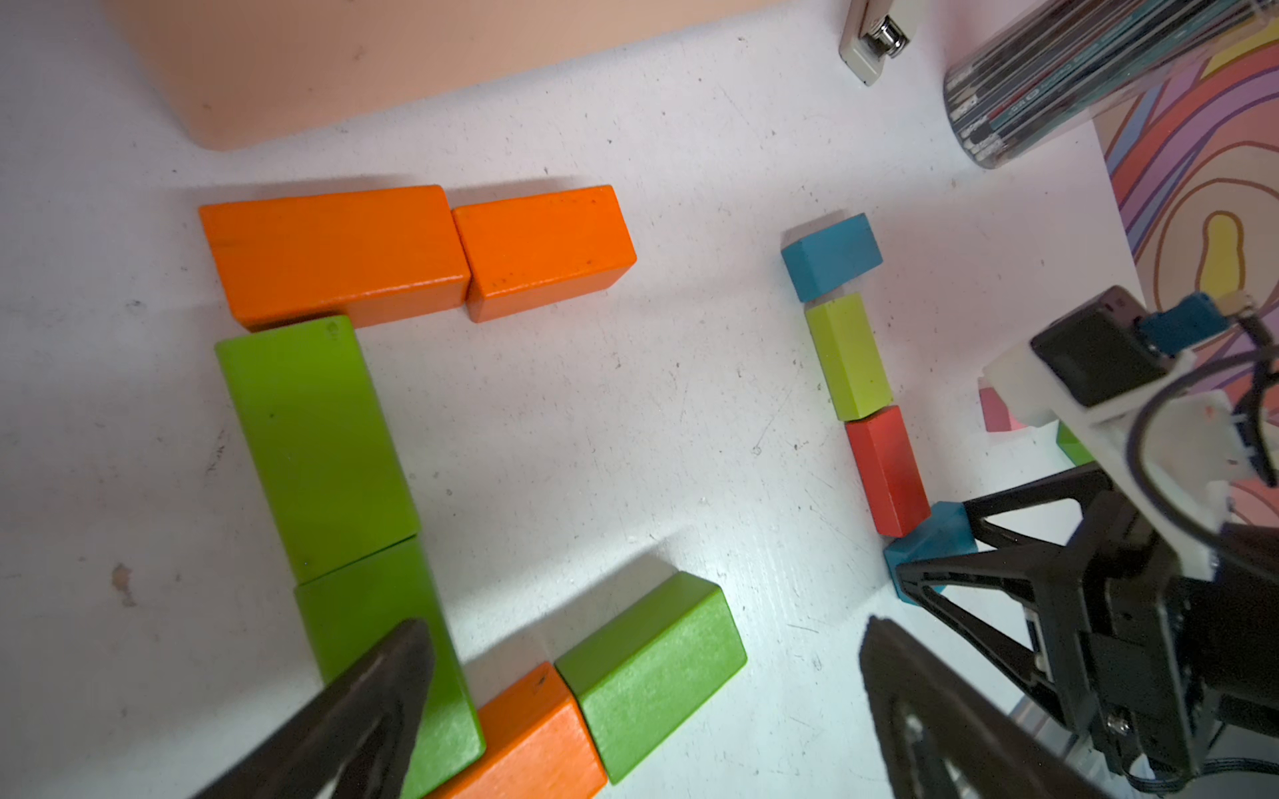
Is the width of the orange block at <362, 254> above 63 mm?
No
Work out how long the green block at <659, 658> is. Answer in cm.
5.8 cm
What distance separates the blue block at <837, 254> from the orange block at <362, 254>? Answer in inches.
8.4 in
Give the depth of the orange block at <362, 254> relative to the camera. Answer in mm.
124 mm
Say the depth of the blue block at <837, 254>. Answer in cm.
23.4 cm
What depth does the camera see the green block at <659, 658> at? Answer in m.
0.147 m
